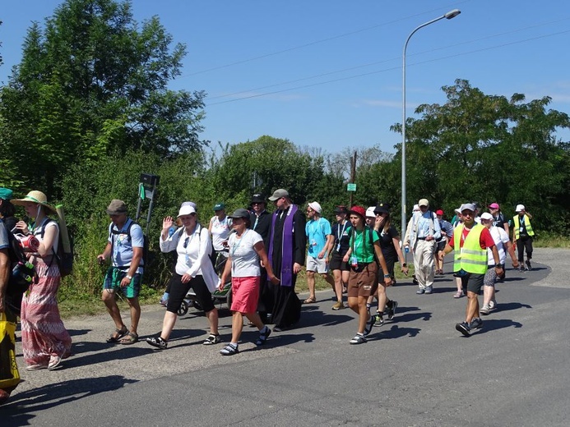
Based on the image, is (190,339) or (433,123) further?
(433,123)

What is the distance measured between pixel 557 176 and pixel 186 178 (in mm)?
24725

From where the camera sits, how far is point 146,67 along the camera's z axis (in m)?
31.6

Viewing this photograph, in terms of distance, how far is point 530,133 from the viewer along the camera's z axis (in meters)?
36.6

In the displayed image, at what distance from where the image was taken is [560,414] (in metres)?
5.48

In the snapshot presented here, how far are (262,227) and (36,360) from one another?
12.9ft

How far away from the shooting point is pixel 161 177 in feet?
53.7

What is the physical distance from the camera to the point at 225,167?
2725 cm

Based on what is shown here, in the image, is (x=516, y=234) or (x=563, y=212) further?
(x=563, y=212)

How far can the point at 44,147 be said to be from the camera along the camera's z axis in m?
21.3

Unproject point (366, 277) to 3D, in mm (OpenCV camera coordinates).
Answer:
(1053, 824, 8391)

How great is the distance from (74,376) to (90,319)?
11.7ft

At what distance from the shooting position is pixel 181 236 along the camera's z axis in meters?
8.15

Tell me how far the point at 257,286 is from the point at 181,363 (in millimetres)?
1311

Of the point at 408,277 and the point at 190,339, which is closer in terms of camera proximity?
the point at 190,339

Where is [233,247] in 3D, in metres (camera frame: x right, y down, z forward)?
(-0.63, 0.42, 7.91)

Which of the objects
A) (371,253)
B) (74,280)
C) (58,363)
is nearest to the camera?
(58,363)

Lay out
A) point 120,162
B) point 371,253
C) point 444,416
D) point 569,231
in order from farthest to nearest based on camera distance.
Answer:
1. point 569,231
2. point 120,162
3. point 371,253
4. point 444,416

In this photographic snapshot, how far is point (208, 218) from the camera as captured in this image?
57.4 ft

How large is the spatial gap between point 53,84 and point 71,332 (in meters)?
17.4

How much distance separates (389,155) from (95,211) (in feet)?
113

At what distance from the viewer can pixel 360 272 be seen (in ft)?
27.7

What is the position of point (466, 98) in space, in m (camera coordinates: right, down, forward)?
(10.94, -6.95, 39.03)
